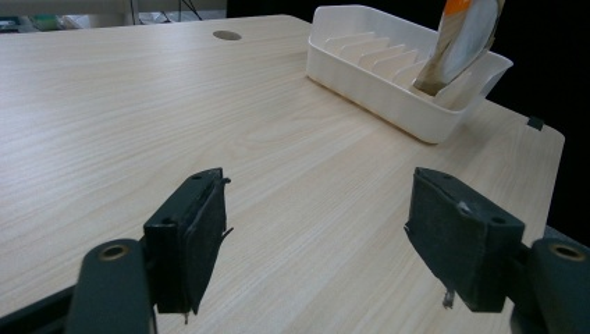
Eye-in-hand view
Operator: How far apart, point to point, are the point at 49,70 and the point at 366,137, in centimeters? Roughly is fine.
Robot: 36 cm
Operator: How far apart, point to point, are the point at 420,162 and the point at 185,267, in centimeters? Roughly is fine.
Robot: 31 cm
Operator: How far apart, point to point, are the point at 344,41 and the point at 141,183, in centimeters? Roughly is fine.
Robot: 32 cm
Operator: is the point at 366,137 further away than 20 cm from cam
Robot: yep
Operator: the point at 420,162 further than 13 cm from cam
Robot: yep
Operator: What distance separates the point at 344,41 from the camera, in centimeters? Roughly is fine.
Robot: 41 cm
